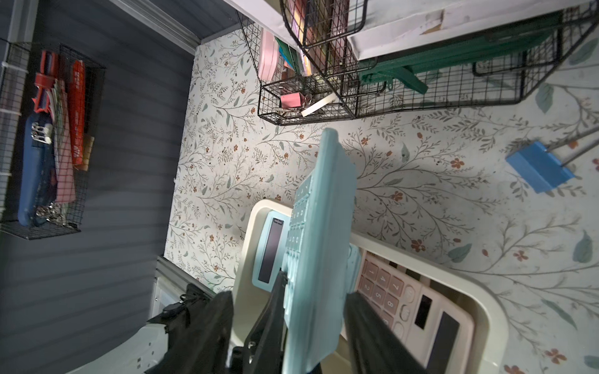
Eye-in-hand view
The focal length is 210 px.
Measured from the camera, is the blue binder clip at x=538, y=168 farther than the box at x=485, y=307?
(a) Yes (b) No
a
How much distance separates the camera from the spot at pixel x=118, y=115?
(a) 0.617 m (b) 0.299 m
a
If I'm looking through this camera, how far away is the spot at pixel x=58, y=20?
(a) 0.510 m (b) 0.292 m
a
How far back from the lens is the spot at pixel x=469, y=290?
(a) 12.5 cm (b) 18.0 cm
b
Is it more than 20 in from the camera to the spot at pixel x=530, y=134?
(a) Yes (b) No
b
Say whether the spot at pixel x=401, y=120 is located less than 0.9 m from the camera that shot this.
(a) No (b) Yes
b
